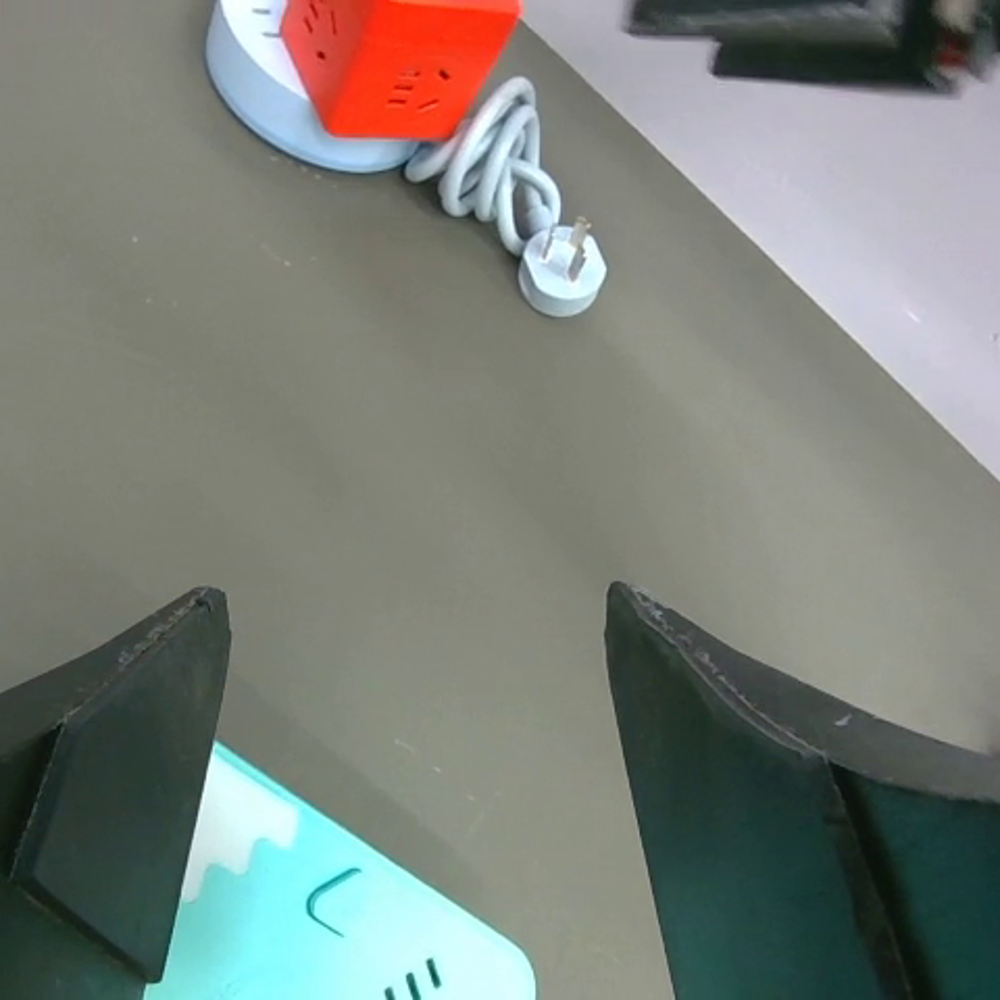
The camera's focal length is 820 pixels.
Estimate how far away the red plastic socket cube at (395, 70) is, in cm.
31.1
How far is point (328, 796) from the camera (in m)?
0.237
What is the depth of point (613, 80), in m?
0.491
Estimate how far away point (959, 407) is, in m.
0.506
